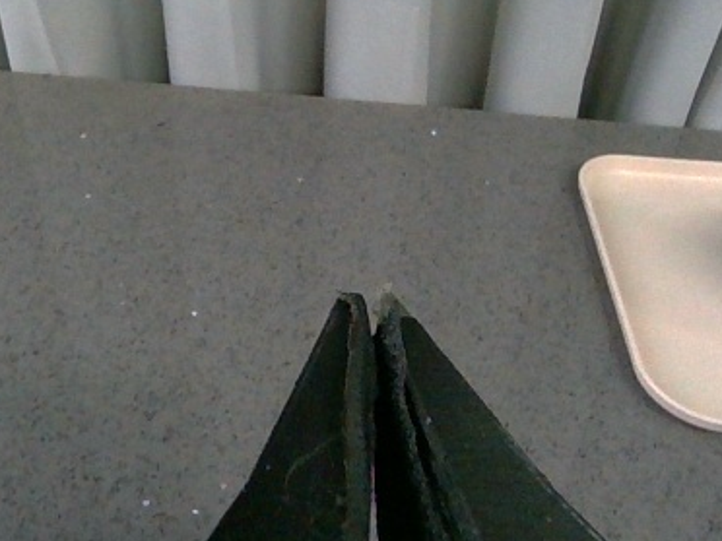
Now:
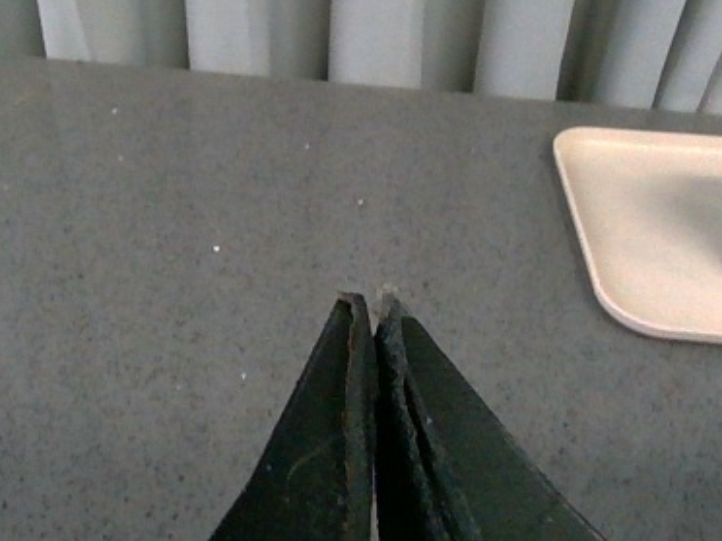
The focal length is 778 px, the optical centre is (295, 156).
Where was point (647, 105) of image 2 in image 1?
[680, 123]
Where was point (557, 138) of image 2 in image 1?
[584, 168]
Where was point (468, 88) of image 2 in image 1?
[479, 104]
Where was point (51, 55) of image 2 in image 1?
[15, 68]
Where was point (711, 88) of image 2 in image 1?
out of view
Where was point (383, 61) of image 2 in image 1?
[384, 74]
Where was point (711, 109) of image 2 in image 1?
out of view
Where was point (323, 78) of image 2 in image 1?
[317, 94]
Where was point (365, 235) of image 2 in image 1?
[366, 294]
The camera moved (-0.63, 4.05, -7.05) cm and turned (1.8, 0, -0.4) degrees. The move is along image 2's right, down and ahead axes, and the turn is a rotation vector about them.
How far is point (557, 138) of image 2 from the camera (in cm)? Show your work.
Match in image 1: (584, 168)
Lens distortion: small
Corrected for the turn = (584, 168) rotated by (-1.8, 0, 0.4) degrees = (584, 194)
Shift in y = 194 - 138 = 56 px
Pixels from centre = 194 - 156 = 38 px
Depth = (focal length * move down - pixels from centre * move ahead) / shift = (778 * 4.05 - 38 * (-7.05)) / 56 = (3150.9 - (-267.9)) / 56 = 3418.8 / 56 = 61.1 cm
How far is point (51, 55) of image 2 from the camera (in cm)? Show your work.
Match in image 1: (15, 68)
Lens distortion: small
Corrected for the turn = (15, 68) rotated by (-1.8, 0, 0.4) degrees = (16, 91)
Shift in y = 91 - 55 = 36 px
Pixels from centre = 91 - 156 = -65 px
Depth = (focal length * move down - pixels from centre * move ahead) / shift = (778 * 4.05 - (-65) * (-7.05)) / 36 = (3150.9 - 458.25) / 36 = 2692.65 / 36 = 74.8 cm
